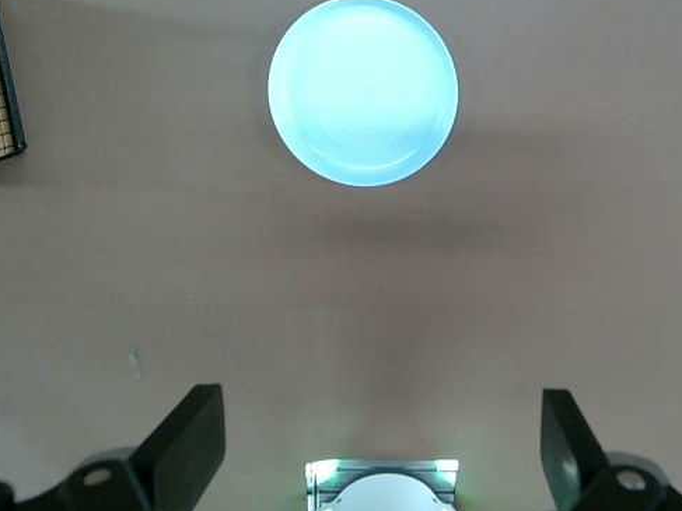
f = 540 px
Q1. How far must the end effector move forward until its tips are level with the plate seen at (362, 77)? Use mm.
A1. approx. 398 mm

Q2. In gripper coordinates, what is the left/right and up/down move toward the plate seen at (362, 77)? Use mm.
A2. left by 47 mm, up by 142 mm

